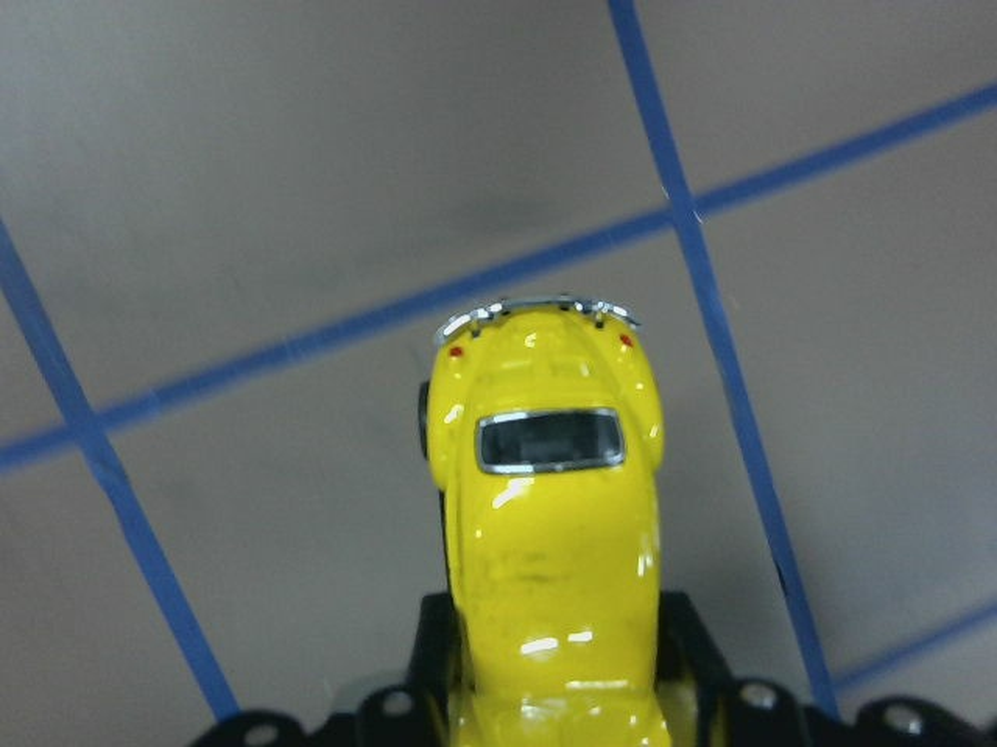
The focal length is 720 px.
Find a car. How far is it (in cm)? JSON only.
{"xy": [541, 424], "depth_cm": 14.5}
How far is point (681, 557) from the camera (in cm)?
31.5
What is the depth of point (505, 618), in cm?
14.1
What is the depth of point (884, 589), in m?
0.336
